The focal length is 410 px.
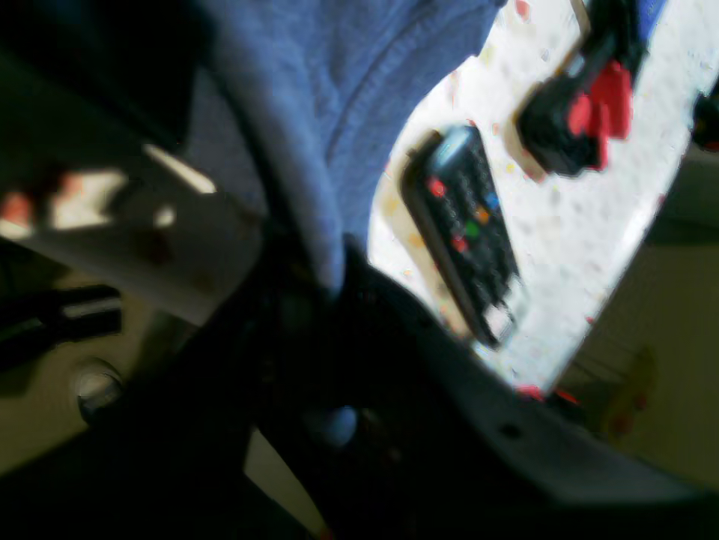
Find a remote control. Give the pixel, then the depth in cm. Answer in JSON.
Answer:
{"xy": [467, 233], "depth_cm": 22.7}

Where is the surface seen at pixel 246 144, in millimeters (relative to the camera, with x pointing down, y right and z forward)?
(-33, -30, 107)

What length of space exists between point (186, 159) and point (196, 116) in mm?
14

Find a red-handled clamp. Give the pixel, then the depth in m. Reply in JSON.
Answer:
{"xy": [583, 113], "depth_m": 0.252}

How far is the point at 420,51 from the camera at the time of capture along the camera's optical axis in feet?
0.48

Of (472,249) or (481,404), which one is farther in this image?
(472,249)

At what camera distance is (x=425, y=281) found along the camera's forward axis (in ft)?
0.80

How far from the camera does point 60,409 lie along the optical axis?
2.610 feet

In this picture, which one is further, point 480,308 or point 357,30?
point 480,308

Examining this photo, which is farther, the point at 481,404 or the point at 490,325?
the point at 490,325

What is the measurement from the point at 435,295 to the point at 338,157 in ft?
0.48

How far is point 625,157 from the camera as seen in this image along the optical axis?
0.39 metres

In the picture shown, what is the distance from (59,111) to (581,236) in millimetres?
399

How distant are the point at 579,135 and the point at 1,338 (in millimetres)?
915

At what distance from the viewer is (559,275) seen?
384 mm

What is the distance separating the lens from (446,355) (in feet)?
0.24

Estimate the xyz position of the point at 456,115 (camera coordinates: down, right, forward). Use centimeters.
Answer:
(-7.8, 4.9, 21.5)

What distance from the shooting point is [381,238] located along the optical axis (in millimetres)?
206

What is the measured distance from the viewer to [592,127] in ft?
0.90
